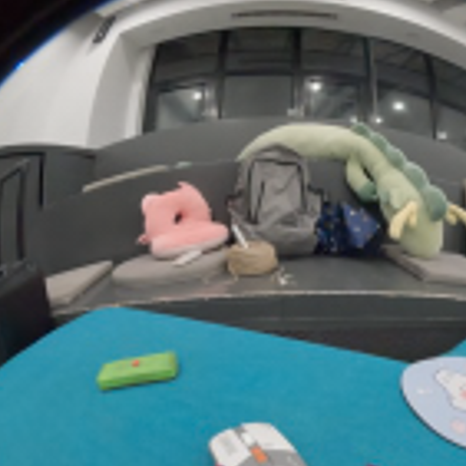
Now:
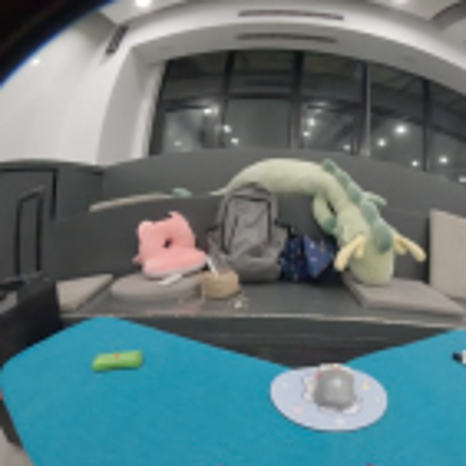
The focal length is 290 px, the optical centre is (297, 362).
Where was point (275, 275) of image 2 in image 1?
[312, 248]
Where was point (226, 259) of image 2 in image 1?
[254, 230]
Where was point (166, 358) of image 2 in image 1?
[217, 359]
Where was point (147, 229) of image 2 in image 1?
[152, 203]
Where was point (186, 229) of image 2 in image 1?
[200, 201]
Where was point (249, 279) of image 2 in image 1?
[283, 252]
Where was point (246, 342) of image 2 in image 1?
[300, 327]
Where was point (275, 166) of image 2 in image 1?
[297, 131]
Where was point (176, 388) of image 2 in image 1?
[256, 411]
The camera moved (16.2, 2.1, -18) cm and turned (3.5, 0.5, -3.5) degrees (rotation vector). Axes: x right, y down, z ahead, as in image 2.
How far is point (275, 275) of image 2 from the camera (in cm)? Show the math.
Match in image 1: (312, 248)
Lens distortion: too large to triangulate
Depth by eye ≈ 120.4 cm
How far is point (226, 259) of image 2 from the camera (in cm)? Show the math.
Match in image 1: (254, 230)
Lens distortion: too large to triangulate
Depth by eye ≈ 107.7 cm
